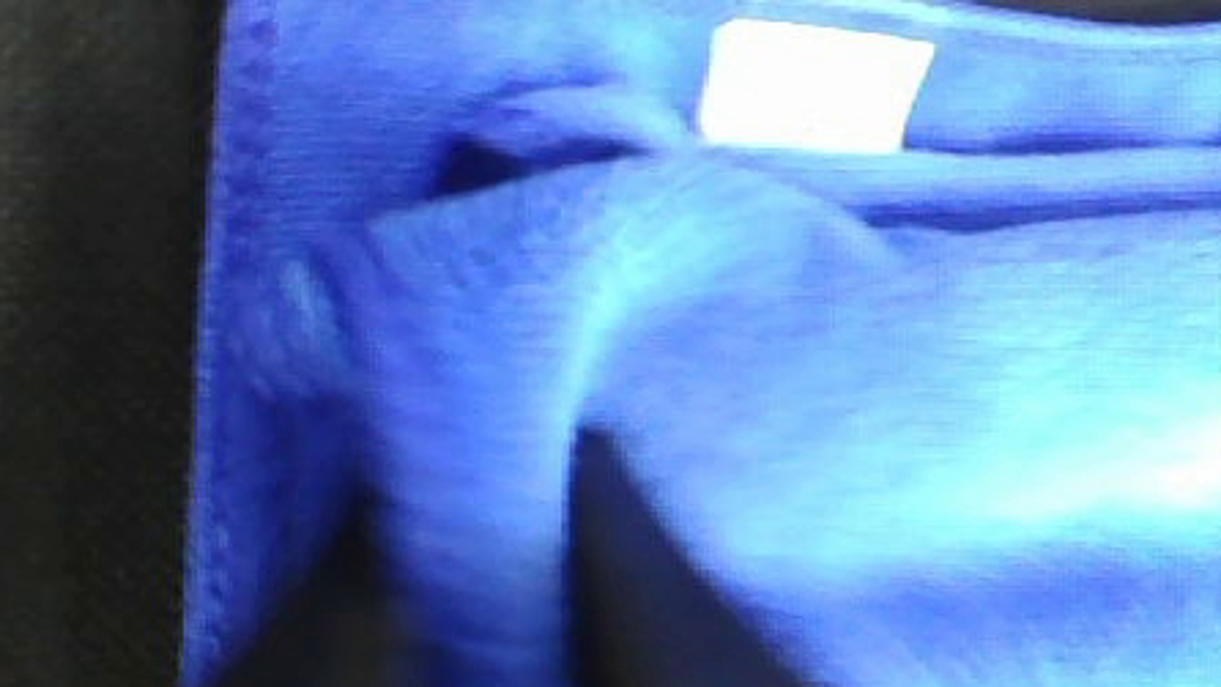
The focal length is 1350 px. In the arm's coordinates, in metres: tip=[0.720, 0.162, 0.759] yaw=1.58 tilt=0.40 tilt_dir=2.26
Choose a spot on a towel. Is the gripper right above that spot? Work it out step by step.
Towel: at (770, 379)
Going straight down, the gripper lands at: (407, 446)
Error right in the image ≈ 0.033 m
Error up in the image ≈ 0.011 m
Image right, in the arm's axes = (cos(yaw), sin(yaw)) = (cos(1.58), sin(1.58)) = (-0.009, 1.000)
Image up, in the arm's axes = (-sin(yaw), cos(yaw)) = (-1.000, -0.009)
Move = error right × image right + error up × image up = 0.033 × (-0.009, 1.000) + 0.011 × (-1.000, -0.009) = (-0.011, 0.033) m
Goal = tip + move = (0.720, 0.162) + (-0.011, 0.033) = (0.709, 0.195) m
Distance to move = √((-0.011)² + 0.033²) = 0.035 m
Lined up (within 0.02 m)? 0.035 ≥ 0.02, so no
